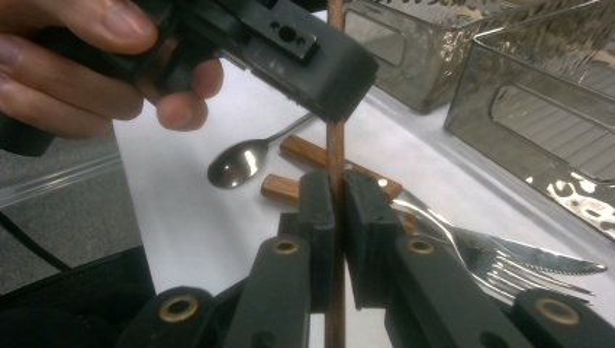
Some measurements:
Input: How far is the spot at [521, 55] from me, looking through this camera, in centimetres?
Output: The depth is 26.9 centimetres.
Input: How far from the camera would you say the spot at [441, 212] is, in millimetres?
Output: The spot at [441, 212] sits about 207 millimetres away.
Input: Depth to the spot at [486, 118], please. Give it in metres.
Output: Looks like 0.229 metres.
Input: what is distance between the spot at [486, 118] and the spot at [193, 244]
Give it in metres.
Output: Looks like 0.219 metres.
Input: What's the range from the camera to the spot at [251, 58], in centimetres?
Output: Roughly 10.7 centimetres from the viewpoint.
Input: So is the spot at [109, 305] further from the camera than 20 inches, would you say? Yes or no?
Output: no
